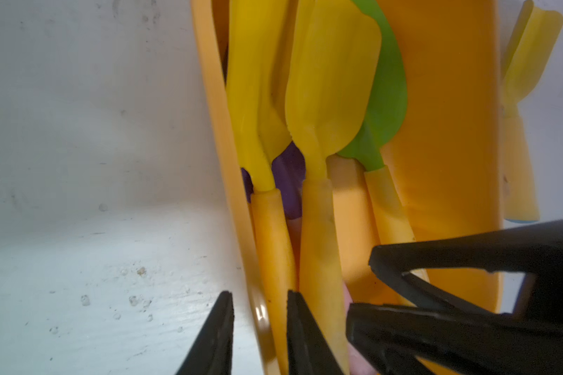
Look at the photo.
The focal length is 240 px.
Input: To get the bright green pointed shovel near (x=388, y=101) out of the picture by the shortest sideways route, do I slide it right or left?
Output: right
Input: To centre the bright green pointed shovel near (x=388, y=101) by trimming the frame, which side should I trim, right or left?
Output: left
